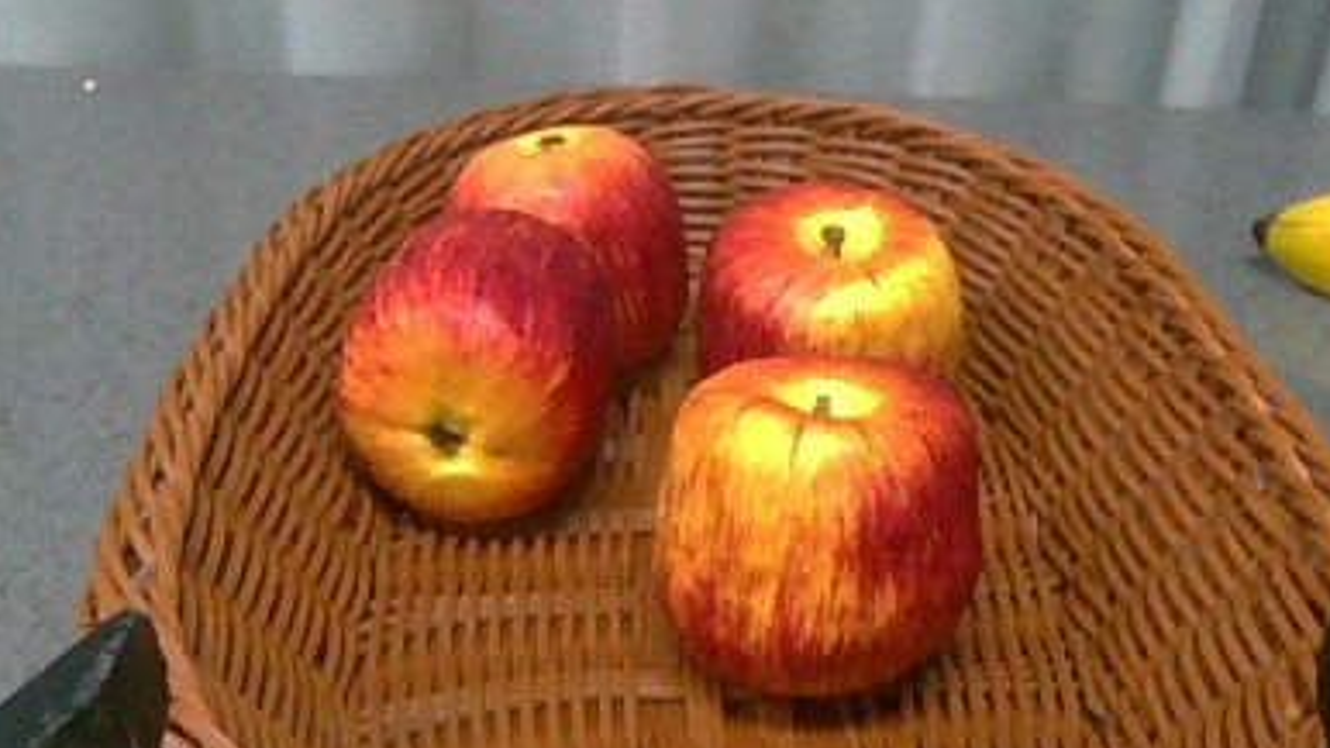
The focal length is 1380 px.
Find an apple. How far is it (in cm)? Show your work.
Pixel: (821, 522)
Edge pixels: (818, 356), (818, 698)
Apparent size = 698 - 356 = 342 px
Real size ≈ 6.8 cm
Depth = focal length · real size / apparent size = 1380 · 6.8 / 342 = 27.4 cm
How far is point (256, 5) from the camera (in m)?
0.677
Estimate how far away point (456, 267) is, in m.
0.318
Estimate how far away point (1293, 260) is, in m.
0.482
